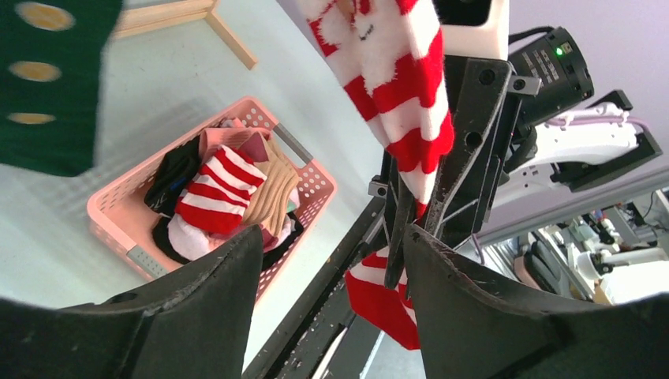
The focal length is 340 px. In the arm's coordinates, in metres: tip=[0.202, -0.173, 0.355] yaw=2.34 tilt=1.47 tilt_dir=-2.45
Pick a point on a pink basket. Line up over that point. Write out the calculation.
Pink basket: pixel (143, 254)
Going straight down, the gripper lands at: (149, 337)
Error right in the picture ≈ -0.041 m
Error up in the picture ≈ 0.064 m
Picture right, in the arm's axes = (cos(yaw), sin(yaw)) = (cos(2.34), sin(2.34)) = (-0.696, 0.718)
Picture up, in the arm's axes = (-sin(yaw), cos(yaw)) = (-0.718, -0.696)
Move = error right × picture right + error up × picture up = -0.041 × (-0.696, 0.718) + 0.064 × (-0.718, -0.696) = (-0.017, -0.074) m
New position = tip + move = (0.202, -0.173) + (-0.017, -0.074) = (0.185, -0.247) m
Length of the move = √((-0.017)² + (-0.074)²) = 0.076 m
Already lined up (within 0.02 m)? 0.076 ≥ 0.02, so no
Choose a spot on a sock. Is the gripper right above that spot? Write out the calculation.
Sock: pixel (214, 201)
Going straight down, the gripper lands at: (149, 337)
Error right in the picture ≈ 0.018 m
Error up in the picture ≈ 0.145 m
Picture right, in the arm's axes = (cos(yaw), sin(yaw)) = (cos(2.34), sin(2.34)) = (-0.696, 0.718)
Picture up, in the arm's axes = (-sin(yaw), cos(yaw)) = (-0.718, -0.696)
Move = error right × picture right + error up × picture up = 0.018 × (-0.696, 0.718) + 0.145 × (-0.718, -0.696) = (-0.117, -0.088) m
New position = tip + move = (0.202, -0.173) + (-0.117, -0.088) = (0.085, -0.261) m
Length of the move = √((-0.117)² + (-0.088)²) = 0.146 m
Lined up (within 0.02 m)? 0.146 ≥ 0.02, so no
